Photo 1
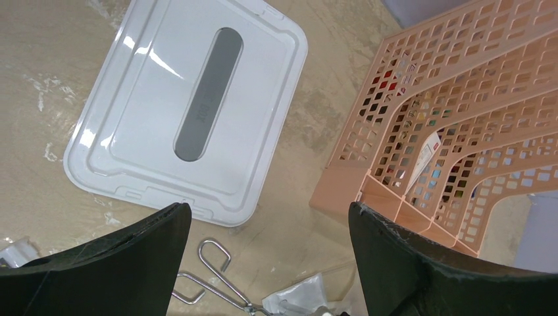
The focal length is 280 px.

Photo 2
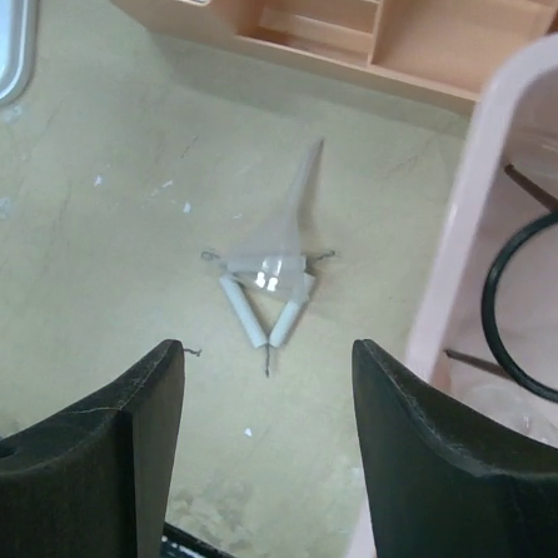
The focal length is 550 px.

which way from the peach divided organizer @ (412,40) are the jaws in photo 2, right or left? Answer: left
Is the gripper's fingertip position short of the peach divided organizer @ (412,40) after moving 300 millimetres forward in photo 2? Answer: no
